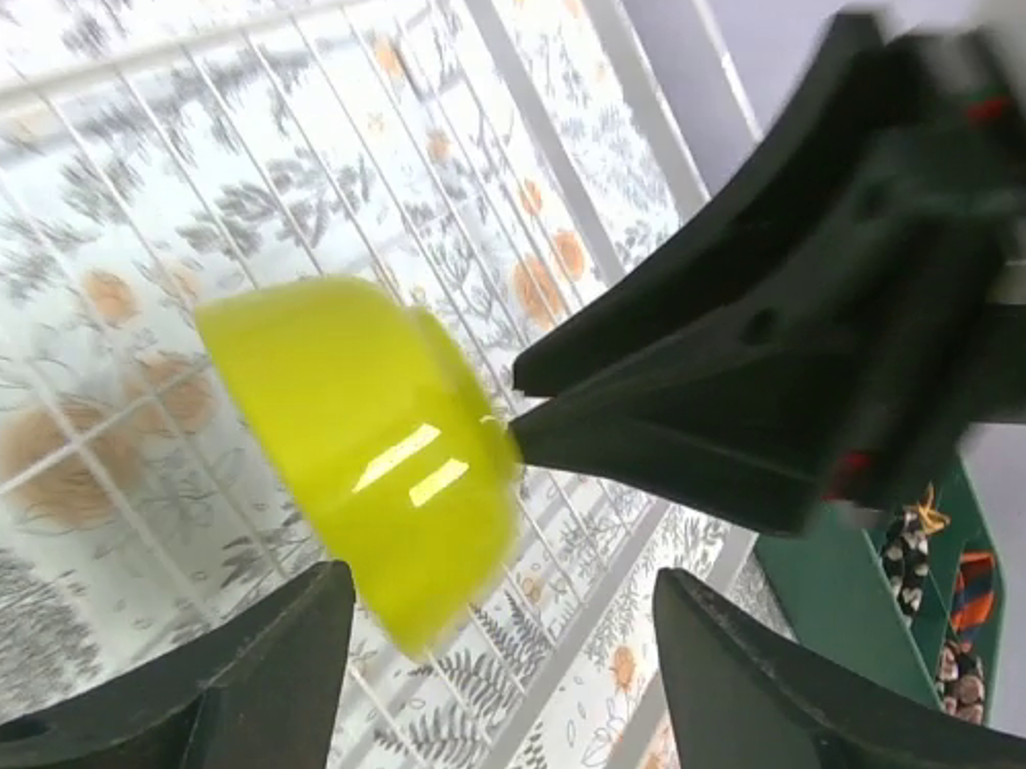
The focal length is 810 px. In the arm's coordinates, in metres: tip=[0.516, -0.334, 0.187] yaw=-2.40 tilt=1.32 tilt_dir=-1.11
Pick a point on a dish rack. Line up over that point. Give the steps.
Dish rack: pixel (72, 110)
Going straight down, the gripper lands at: (364, 609)
Offset right in the image ≈ -0.052 m
Offset up in the image ≈ 0.179 m
Image right, in the arm's axes = (cos(yaw), sin(yaw)) = (cos(-2.40), sin(-2.40)) = (-0.737, -0.675)
Image up, in the arm's axes = (-sin(yaw), cos(yaw)) = (0.675, -0.737)
Move = offset right * image right + offset up * image up = -0.052 * (-0.737, -0.675) + 0.179 * (0.675, -0.737) = (0.159, -0.097) m
New position = tip + move = (0.516, -0.334) + (0.159, -0.097) = (0.675, -0.431) m
Distance to move = sqrt(0.159^2 + (-0.097)^2) = 0.186 m
Lined up before moving (within 0.02 m)? 0.186 >= 0.02, so no
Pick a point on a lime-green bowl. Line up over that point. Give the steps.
Lime-green bowl: pixel (371, 449)
Going straight down, the gripper lands at: (364, 609)
Offset right in the image ≈ -0.007 m
Offset up in the image ≈ 0.034 m
Image right, in the arm's axes = (cos(yaw), sin(yaw)) = (cos(-2.40), sin(-2.40)) = (-0.737, -0.675)
Image up, in the arm's axes = (-sin(yaw), cos(yaw)) = (0.675, -0.737)
Move = offset right * image right + offset up * image up = -0.007 * (-0.737, -0.675) + 0.034 * (0.675, -0.737) = (0.028, -0.020) m
New position = tip + move = (0.516, -0.334) + (0.028, -0.020) = (0.544, -0.354) m
Distance to move = sqrt(0.028^2 + (-0.020)^2) = 0.034 m
Lined up before moving (within 0.02 m)? 0.034 >= 0.02, so no
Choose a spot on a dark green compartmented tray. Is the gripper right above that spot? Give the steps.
Dark green compartmented tray: pixel (885, 603)
Going straight down, the gripper lands at: (364, 609)
Offset right in the image ≈ 0.433 m
Offset up in the image ≈ 0.061 m
Image right, in the arm's axes = (cos(yaw), sin(yaw)) = (cos(-2.40), sin(-2.40)) = (-0.737, -0.675)
Image up, in the arm's axes = (-sin(yaw), cos(yaw)) = (0.675, -0.737)
Move = offset right * image right + offset up * image up = 0.433 * (-0.737, -0.675) + 0.061 * (0.675, -0.737) = (-0.278, -0.337) m
New position = tip + move = (0.516, -0.334) + (-0.278, -0.337) = (0.238, -0.671) m
Distance to move = sqrt((-0.278)^2 + (-0.337)^2) = 0.437 m
Lined up (within 0.02 m)? 0.437 >= 0.02, so no
